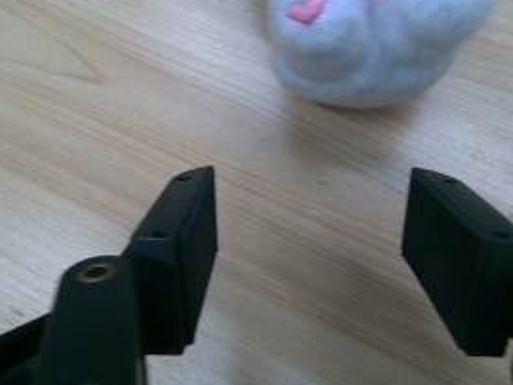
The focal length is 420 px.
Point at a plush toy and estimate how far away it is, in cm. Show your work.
Location: (374, 37)
Opposite edges: (269, 32), (473, 32)
Size in pixels = 473 - 269 = 204 px
True size ≈ 4.5 cm
Depth = focal length * true size / size in pixels = 420 * 4.5 / 204 = 9.3 cm
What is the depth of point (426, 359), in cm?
11.5
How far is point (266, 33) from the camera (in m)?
0.14
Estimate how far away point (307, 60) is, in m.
0.10
